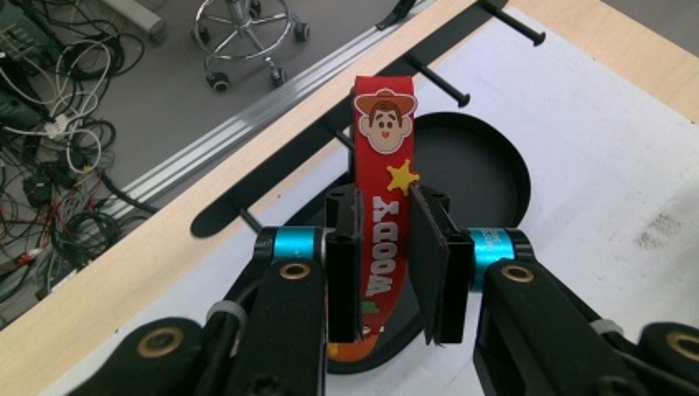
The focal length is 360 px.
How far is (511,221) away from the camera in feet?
1.192

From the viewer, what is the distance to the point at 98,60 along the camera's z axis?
4.163 ft

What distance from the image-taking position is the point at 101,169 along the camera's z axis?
1110 millimetres

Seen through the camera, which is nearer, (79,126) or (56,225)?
(56,225)

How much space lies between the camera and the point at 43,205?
1061mm

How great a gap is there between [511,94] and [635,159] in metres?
0.152

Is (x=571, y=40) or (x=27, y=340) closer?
(x=27, y=340)

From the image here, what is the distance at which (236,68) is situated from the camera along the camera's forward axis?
1.254 metres

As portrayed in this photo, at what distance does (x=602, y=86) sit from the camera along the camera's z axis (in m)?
0.429

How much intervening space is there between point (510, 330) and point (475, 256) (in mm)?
21

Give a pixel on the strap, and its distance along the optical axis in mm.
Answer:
(384, 149), 114 mm

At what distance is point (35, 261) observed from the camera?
39.41 inches

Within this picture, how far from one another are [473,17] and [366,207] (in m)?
0.177

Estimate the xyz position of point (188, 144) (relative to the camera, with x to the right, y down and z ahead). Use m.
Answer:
(-0.511, -0.169, 1.144)

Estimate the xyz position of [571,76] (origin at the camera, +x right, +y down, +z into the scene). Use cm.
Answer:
(27.5, -14.8, 43.6)

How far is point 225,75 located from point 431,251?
1.282 m

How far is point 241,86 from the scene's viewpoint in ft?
4.015

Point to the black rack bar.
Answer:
[312,137]

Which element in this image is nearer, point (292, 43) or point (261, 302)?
point (261, 302)
